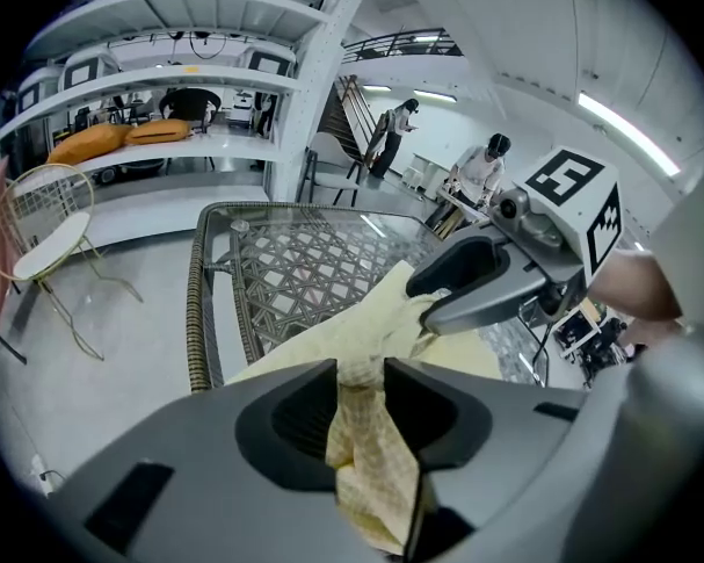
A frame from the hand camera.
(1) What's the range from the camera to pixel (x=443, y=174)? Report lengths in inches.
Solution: Around 130 inches
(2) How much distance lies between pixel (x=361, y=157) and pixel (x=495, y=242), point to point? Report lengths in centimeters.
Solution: Around 478 centimeters
